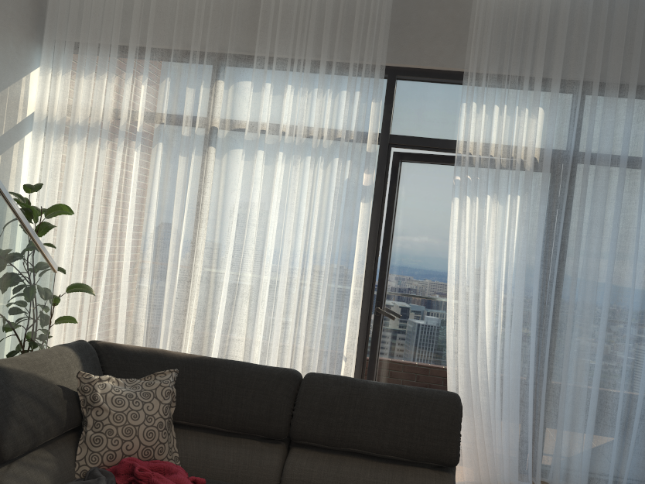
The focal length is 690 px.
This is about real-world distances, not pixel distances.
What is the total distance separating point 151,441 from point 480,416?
6.80ft

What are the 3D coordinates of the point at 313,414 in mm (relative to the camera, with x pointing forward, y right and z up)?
(2634, -34, -664)

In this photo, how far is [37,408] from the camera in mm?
2260

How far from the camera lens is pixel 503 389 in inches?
158

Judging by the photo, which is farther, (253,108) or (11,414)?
(253,108)

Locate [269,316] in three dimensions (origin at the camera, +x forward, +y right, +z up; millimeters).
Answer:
(4357, -337, -472)

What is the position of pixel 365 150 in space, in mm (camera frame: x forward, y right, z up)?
(4398, 275, 584)

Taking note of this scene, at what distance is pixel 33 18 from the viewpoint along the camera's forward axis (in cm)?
457

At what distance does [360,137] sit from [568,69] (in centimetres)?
130

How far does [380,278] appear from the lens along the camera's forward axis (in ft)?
15.4

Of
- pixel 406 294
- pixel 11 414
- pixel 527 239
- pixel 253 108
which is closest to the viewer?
pixel 11 414

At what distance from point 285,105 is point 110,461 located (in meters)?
2.71

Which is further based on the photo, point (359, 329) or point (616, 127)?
point (359, 329)

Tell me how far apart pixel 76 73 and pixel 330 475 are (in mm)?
3255

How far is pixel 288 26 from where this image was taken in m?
4.34

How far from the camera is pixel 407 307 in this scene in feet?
15.3

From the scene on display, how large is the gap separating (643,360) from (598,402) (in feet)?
1.19

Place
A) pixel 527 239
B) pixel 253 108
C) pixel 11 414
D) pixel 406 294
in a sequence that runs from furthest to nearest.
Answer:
1. pixel 406 294
2. pixel 253 108
3. pixel 527 239
4. pixel 11 414

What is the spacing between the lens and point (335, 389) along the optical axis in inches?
107

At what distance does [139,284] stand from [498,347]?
92.4 inches

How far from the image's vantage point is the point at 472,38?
417 centimetres

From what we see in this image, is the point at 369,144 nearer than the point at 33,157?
Yes

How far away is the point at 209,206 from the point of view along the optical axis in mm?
4395
